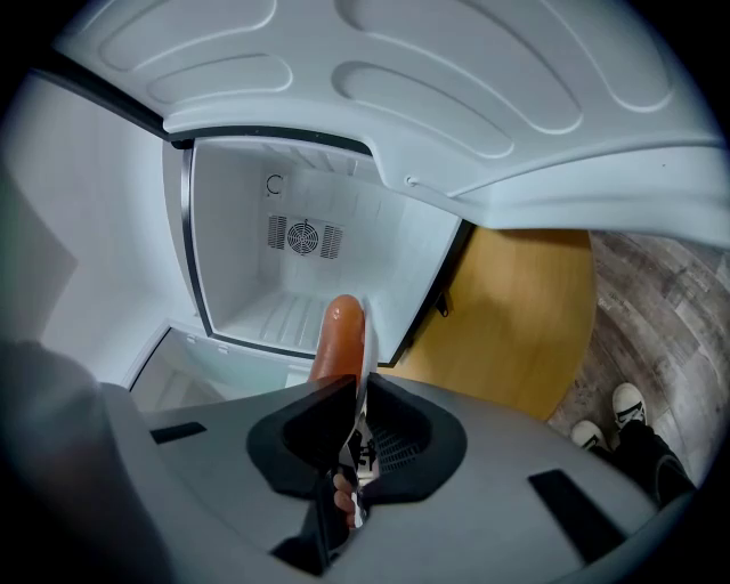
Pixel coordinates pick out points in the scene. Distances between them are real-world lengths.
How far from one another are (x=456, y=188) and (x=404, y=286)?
0.799 ft

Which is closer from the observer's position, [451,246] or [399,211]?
[451,246]

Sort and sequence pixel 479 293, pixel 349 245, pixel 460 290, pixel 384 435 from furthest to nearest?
pixel 349 245 > pixel 460 290 > pixel 479 293 > pixel 384 435

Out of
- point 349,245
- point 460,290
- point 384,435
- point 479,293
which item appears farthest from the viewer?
point 349,245

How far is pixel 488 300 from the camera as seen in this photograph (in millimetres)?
213

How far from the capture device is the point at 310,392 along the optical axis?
3.03 inches

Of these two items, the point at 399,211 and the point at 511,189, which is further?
the point at 399,211

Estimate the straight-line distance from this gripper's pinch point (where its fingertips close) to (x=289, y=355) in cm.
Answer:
30.6

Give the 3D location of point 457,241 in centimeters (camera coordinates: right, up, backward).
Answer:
(14.8, 7.7, -24.6)

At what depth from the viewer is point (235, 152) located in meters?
0.202

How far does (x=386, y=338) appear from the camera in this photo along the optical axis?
0.399 metres

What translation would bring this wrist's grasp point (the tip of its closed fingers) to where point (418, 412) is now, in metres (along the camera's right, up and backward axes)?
(0.031, 0.000, 0.043)

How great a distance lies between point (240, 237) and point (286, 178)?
0.176 meters

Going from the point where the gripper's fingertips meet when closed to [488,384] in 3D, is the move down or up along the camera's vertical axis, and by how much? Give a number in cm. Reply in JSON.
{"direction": "down", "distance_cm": 7.3}

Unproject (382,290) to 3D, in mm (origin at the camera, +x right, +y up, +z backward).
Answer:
(53, -1, -482)

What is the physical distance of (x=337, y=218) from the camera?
40.9 centimetres

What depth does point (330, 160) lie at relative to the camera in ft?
0.693

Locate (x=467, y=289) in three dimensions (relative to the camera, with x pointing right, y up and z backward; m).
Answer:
(0.169, 0.001, -0.258)

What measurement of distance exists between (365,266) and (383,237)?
94mm

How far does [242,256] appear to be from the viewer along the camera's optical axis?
367 millimetres

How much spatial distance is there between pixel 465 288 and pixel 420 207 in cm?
19.4

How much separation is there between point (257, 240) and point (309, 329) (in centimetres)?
27.9

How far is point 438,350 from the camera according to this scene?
0.978ft

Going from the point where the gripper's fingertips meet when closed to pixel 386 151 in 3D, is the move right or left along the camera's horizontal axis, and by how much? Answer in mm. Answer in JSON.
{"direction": "right", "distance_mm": 25}

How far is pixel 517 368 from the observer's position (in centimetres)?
15.0

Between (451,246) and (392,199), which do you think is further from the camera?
(392,199)

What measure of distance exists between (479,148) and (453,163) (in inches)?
1.02
